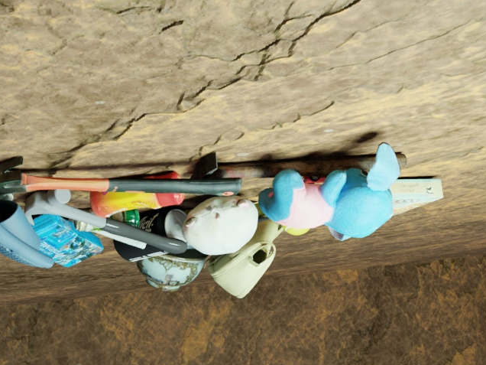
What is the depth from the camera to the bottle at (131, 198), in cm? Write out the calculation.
Edges: (91, 210), (184, 194)
Physical size across the view ≈ 13.8 cm
Size in pixels = √((184 − 91)² + (210 − 194)²) = 94 px
Focal length ≈ 700 px
Distance from the camera = focal length × physical size ÷ size in pixels = 700 × 13.8 ÷ 94 = 102.8 cm
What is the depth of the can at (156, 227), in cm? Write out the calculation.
Edges: (113, 243), (183, 220)
Physical size across the view ≈ 13.8 cm
Size in pixels = √((183 − 113)² + (243 − 220)²) = 74 px
Distance from the camera = focal length × physical size ÷ size in pixels = 700 × 13.8 ÷ 74 = 130.5 cm
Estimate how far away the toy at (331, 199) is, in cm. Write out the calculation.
Edges: (260, 208), (400, 170)
Physical size across the view ≈ 20.9 cm
Size in pixels = √((400 − 260)² + (208 − 170)²) = 145 px
Distance from the camera = focal length × physical size ÷ size in pixels = 700 × 20.9 ÷ 145 = 100.9 cm
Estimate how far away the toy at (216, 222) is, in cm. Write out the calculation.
Edges: (183, 226), (257, 226)
Physical size across the view ≈ 13.4 cm
Size in pixels = 257 − 183 = 74 px
Distance from the camera = focal length × physical size ÷ size in pixels = 700 × 13.4 ÷ 74 = 126.8 cm
